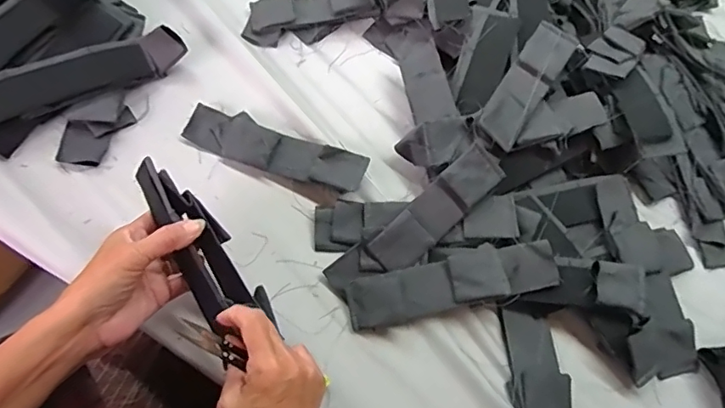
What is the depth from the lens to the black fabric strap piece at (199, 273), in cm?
44.6
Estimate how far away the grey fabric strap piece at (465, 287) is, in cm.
49.7
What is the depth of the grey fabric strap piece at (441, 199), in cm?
51.5
